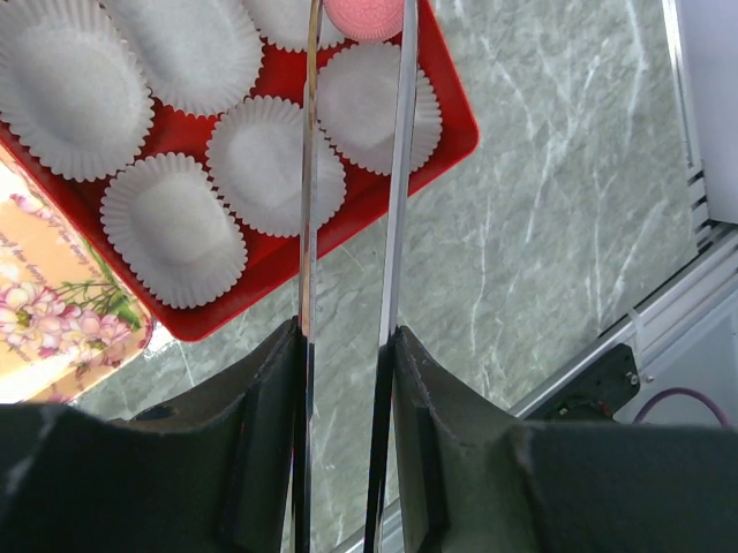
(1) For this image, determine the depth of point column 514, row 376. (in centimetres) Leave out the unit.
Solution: 40.7
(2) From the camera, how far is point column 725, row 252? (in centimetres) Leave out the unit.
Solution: 48.3
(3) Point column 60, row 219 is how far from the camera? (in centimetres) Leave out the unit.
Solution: 23.2
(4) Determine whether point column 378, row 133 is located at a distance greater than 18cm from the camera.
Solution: Yep.
